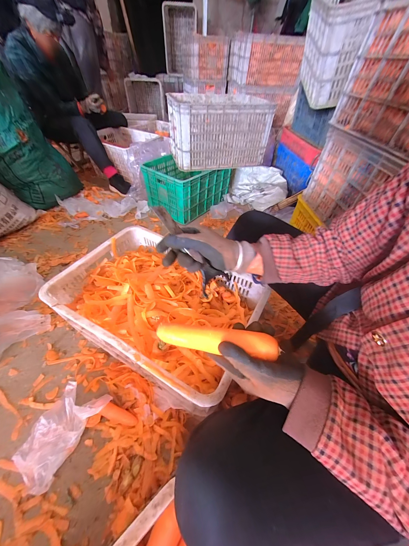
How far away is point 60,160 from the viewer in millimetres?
1239

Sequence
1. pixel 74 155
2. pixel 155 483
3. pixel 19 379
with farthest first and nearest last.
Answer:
pixel 74 155, pixel 19 379, pixel 155 483

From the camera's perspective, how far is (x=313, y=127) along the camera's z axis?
1.11 meters

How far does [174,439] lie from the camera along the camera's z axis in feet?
1.71

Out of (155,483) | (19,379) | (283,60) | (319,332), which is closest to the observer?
(319,332)

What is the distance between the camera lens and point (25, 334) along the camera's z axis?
0.69 meters

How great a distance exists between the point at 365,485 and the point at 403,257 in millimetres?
234

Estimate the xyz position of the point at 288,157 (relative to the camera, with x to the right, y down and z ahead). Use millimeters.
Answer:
(543, -747, 1252)

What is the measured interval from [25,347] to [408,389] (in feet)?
3.11

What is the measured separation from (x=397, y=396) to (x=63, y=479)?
27.72 inches

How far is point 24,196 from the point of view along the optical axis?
1.12 m

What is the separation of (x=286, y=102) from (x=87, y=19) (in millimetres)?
1636

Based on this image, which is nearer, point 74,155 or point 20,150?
point 20,150

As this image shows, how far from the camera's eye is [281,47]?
1375mm

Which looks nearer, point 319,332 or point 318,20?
point 319,332

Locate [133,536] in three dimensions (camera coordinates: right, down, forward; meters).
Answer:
(-0.091, 0.338, 0.248)

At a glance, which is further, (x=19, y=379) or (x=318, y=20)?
(x=318, y=20)

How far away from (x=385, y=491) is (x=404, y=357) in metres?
0.13

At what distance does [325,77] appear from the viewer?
785 mm

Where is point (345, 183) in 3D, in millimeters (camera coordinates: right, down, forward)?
(456, -289, 626)

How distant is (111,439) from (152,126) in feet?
7.04

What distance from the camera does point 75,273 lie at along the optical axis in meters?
0.56

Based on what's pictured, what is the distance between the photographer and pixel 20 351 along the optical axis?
64.8 centimetres
